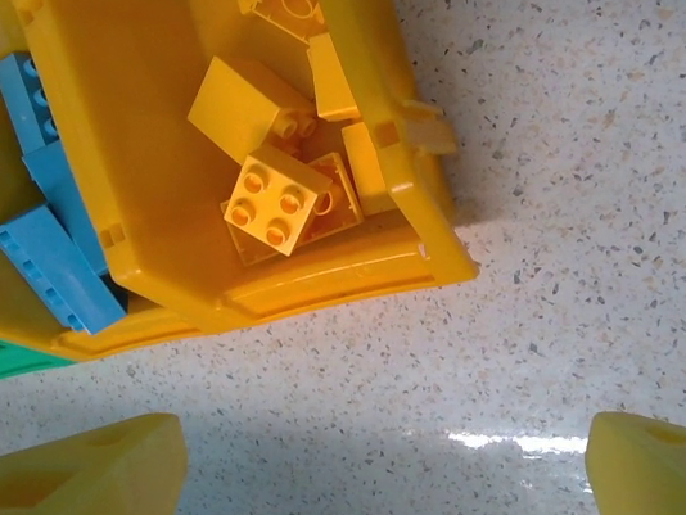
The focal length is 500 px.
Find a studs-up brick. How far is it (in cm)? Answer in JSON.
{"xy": [80, 297], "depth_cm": 23.5}
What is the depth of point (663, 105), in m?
0.180
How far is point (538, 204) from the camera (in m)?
0.205
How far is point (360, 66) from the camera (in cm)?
14.1
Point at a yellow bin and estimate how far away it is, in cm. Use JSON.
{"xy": [122, 21], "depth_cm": 20.5}
